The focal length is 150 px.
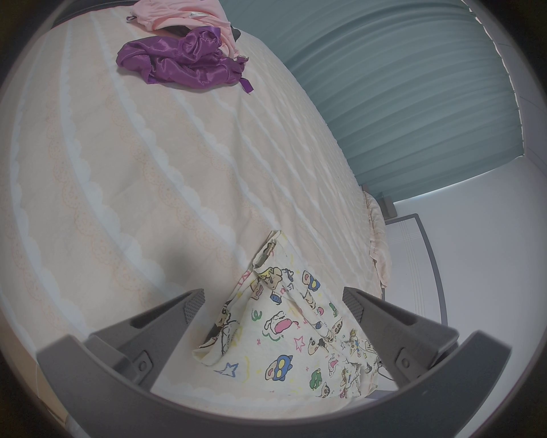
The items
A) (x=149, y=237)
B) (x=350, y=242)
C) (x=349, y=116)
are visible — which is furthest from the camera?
(x=349, y=116)

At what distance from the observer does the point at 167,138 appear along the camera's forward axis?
13.5 centimetres

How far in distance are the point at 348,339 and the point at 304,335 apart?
253 mm

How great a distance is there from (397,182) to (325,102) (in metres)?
1.09

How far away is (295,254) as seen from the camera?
22.9 cm

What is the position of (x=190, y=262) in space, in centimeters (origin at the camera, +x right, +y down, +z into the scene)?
(-7.8, 4.2, 12.6)

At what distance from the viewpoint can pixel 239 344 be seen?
0.387 ft

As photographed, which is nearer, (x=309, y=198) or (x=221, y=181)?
(x=221, y=181)

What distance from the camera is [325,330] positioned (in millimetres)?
222

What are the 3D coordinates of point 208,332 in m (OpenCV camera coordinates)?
(-0.061, 0.109, 0.113)

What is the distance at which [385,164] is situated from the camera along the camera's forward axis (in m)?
1.20

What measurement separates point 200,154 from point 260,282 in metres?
0.18

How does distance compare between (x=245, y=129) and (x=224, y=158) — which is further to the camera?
(x=245, y=129)

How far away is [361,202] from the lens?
3.167ft

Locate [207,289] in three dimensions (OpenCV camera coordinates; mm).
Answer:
(-64, 69, 130)

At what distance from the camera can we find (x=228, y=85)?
9.17 inches

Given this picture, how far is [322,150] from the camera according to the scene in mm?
574

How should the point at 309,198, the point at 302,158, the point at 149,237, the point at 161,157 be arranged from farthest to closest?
1. the point at 302,158
2. the point at 309,198
3. the point at 161,157
4. the point at 149,237

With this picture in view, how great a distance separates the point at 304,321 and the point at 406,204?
5.911ft

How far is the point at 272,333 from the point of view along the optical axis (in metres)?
0.15

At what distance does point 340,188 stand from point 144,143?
0.65 meters

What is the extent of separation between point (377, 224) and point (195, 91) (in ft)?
3.86

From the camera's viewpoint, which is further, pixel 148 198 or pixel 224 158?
pixel 224 158
